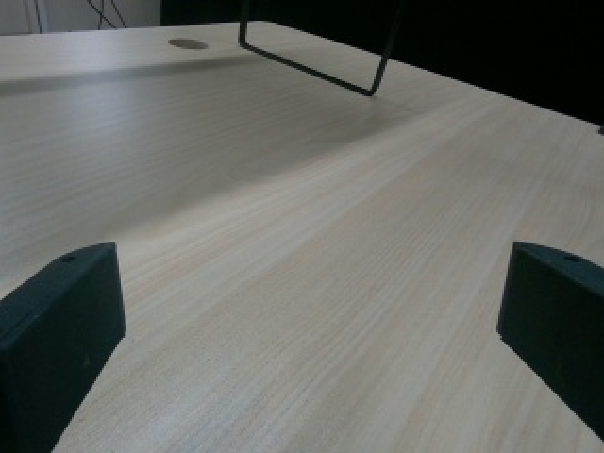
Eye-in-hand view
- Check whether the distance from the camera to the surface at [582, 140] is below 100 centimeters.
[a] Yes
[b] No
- a
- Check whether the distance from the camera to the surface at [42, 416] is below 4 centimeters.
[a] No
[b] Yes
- a
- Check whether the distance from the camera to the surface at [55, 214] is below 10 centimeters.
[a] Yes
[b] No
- b
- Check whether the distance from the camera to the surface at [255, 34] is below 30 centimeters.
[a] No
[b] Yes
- a
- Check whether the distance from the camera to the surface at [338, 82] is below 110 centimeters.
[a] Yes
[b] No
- a
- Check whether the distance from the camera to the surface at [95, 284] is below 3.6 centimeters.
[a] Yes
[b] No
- b
